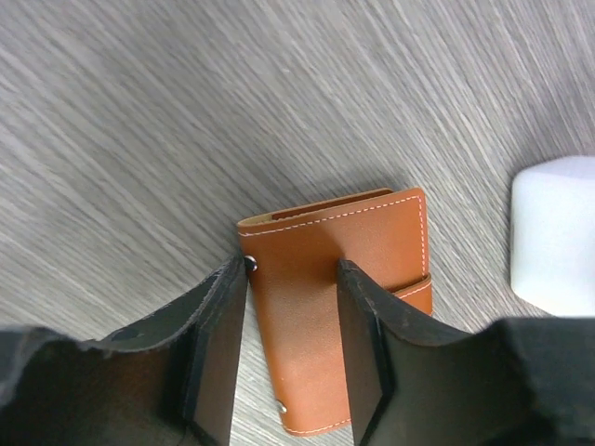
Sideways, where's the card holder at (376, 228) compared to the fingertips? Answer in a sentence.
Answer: Laterally, the card holder at (376, 228) lies away from the gripper tips by 3.5 centimetres to the right.
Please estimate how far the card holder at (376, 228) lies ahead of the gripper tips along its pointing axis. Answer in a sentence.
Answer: Looking down the gripper's axis, the fingertips are behind the card holder at (376, 228) by 1.2 centimetres.
